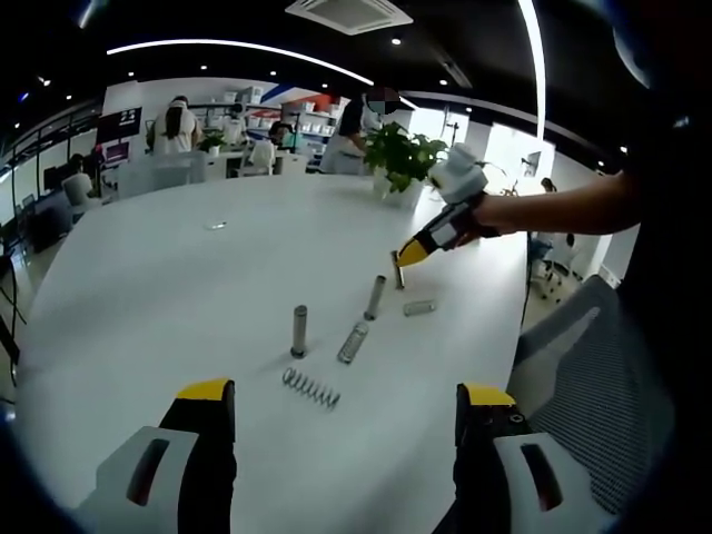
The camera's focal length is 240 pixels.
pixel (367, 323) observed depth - 0.28 metres
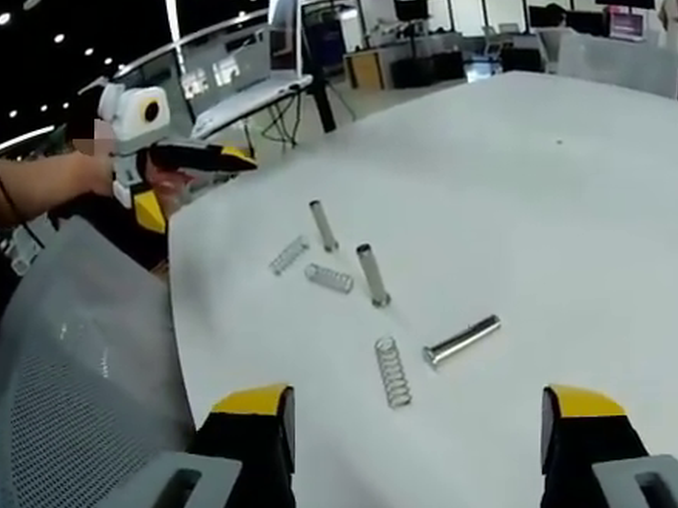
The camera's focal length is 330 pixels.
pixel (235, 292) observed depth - 0.36 metres
